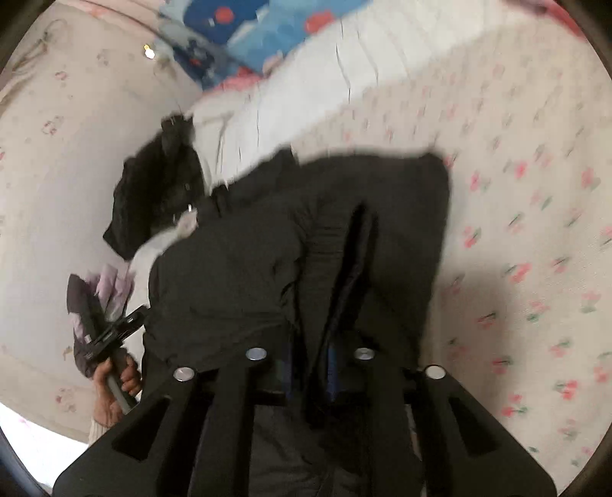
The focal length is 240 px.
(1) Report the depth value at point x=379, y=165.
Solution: About 174 millimeters from the camera.
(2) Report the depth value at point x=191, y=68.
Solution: About 617 millimeters from the camera.
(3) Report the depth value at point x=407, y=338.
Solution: About 117 millimeters from the camera.
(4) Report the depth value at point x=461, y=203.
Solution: About 141 millimeters from the camera.
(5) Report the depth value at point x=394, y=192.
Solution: About 154 millimeters from the camera.
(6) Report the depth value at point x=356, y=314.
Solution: About 118 millimeters from the camera.
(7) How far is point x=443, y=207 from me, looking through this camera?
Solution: About 142 millimeters.
